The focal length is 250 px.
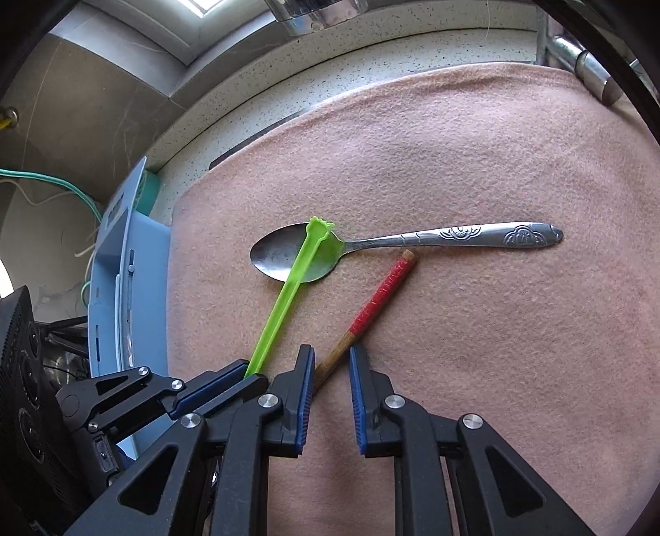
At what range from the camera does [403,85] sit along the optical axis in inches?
4.90

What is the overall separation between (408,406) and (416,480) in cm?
3.1

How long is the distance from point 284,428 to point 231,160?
20.3cm

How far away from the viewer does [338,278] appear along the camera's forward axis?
0.131 m

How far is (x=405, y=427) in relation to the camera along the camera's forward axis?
0.066m

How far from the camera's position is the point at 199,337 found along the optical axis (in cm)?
17.1

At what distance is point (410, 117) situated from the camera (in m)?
0.125

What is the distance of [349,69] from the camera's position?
0.210 metres

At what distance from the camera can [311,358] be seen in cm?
10.8

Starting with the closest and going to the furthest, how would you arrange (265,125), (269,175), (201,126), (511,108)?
(511,108) → (269,175) → (265,125) → (201,126)

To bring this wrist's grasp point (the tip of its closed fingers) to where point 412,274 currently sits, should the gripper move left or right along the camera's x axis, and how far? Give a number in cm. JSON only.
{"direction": "right", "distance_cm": 3.7}

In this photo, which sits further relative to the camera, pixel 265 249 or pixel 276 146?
pixel 276 146

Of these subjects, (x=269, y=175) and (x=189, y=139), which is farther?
(x=189, y=139)

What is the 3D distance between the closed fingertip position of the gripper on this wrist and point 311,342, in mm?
14

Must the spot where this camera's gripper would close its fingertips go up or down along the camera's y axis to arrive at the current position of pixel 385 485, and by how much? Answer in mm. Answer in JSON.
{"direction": "down", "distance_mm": 67}

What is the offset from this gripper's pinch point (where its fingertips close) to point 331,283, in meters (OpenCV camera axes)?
(-0.001, -0.038, 0.003)

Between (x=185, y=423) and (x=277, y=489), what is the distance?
0.365 feet

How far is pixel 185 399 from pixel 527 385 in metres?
0.168

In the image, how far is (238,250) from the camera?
16.6 centimetres

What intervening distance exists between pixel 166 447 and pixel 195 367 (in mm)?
132

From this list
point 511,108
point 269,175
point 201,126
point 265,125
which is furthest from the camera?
point 201,126

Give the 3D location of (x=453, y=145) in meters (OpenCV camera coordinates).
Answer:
(0.066, -0.076, 0.111)

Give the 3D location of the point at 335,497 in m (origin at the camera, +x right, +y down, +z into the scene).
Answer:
(0.002, 0.122, 0.110)

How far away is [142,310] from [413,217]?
9.00 inches

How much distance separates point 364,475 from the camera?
4.22 inches

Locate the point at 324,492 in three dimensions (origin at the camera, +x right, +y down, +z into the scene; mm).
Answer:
(-4, 121, 114)

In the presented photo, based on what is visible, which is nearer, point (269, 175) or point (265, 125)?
point (269, 175)
